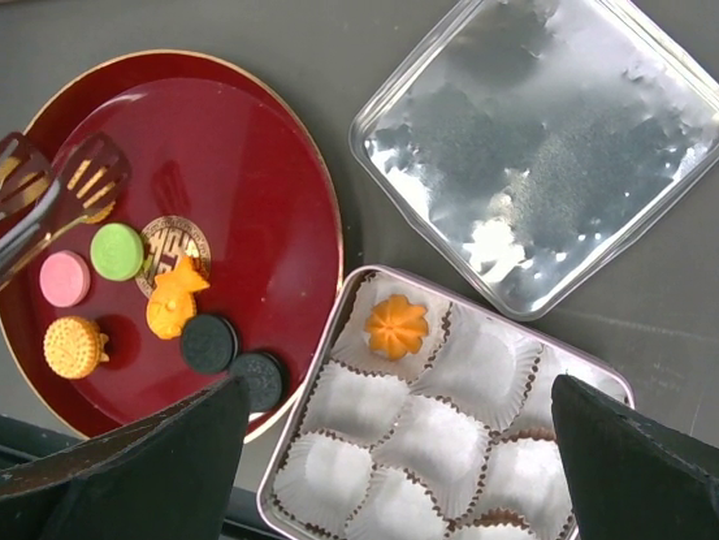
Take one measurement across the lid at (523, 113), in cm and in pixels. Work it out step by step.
Real size: about 19.2 cm
Edges: (437, 27), (642, 232)
Size in the image = sqrt((642 - 437)^2 + (232 - 27)^2) = 290 px
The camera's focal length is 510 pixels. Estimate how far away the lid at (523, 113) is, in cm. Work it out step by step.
Distance = focal length * real size / size in the image = 510 * 19.2 / 290 = 33.8 cm
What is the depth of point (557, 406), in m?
0.146
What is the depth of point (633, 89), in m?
0.314
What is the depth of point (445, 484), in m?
0.333
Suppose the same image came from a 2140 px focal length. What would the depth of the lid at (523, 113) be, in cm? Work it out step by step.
Distance = focal length * real size / size in the image = 2140 * 19.2 / 290 = 141.7 cm
